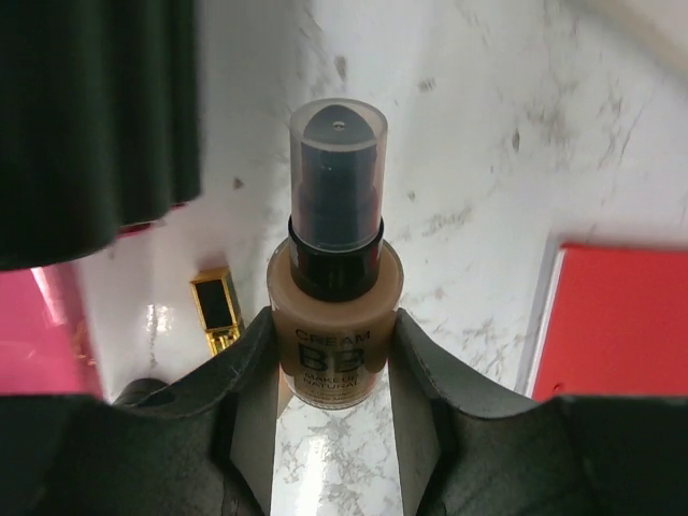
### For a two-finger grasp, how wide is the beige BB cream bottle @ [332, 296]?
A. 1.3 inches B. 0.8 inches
A

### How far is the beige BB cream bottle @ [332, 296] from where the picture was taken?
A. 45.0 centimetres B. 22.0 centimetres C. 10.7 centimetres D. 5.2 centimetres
C

